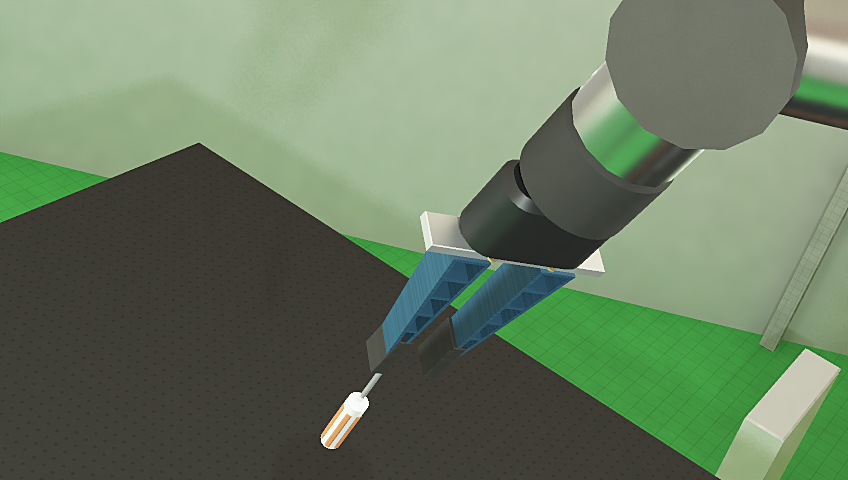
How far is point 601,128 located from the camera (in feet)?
1.732

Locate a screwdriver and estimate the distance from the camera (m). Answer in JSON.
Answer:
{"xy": [347, 416], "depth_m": 0.745}

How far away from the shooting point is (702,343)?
3.131 metres

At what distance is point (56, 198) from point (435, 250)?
2.539 metres

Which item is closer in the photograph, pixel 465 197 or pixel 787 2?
pixel 787 2

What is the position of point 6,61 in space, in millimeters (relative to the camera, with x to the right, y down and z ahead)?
(-963, -412, 2941)

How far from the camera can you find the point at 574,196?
549 mm

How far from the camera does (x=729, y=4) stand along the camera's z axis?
18.13 inches

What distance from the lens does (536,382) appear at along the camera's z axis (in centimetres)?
133.1

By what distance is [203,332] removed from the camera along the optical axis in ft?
4.162

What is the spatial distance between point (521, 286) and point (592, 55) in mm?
2262

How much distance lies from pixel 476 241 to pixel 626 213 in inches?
2.93

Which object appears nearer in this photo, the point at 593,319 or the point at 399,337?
the point at 399,337

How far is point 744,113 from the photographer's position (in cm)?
47.4

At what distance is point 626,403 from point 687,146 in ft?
7.995

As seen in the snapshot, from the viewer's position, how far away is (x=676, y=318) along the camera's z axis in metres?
3.193

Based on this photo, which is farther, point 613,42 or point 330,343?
point 330,343

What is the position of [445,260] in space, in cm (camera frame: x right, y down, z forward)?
(1.0, 1.0, 60.9)
